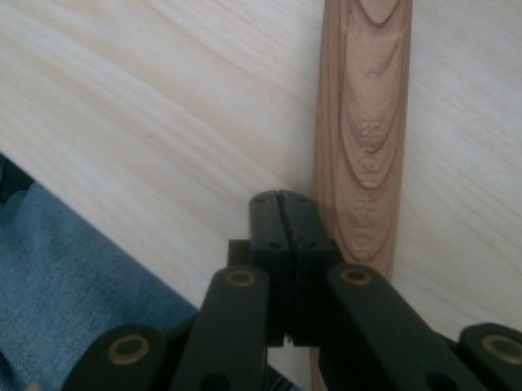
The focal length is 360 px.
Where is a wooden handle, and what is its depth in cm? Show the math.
Location: (364, 49)
Endpoints: (316, 133), (403, 138)
Apparent size = sqrt((403 - 316)^2 + (138 - 133)^2) = 87 px
True size ≈ 2.4 cm
Depth = focal length * true size / apparent size = 360 * 2.4 / 87 = 9.9 cm
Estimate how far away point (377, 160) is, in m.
0.099
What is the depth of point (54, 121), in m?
0.132
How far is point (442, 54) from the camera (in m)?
0.106
